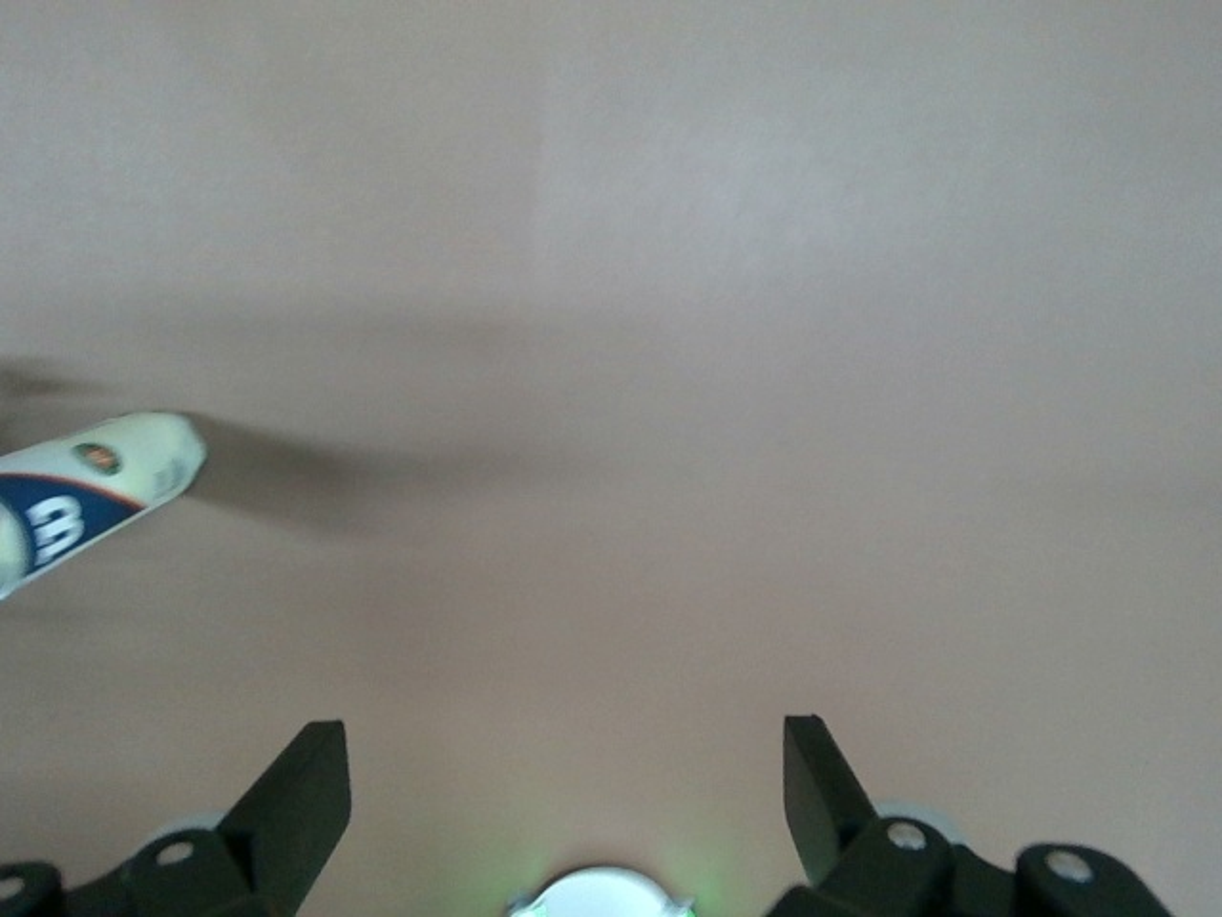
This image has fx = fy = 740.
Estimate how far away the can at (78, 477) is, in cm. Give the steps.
Real size ≈ 6.8 cm
Edges: (56, 440), (110, 532)
Size in pixels = √((110 - 56)² + (532 - 440)²) = 107 px
Depth = focal length · real size / size in pixels = 740 · 6.8 / 107 = 47.0 cm
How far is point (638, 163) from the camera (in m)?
0.551
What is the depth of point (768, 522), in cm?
62.9
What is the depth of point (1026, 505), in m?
0.627
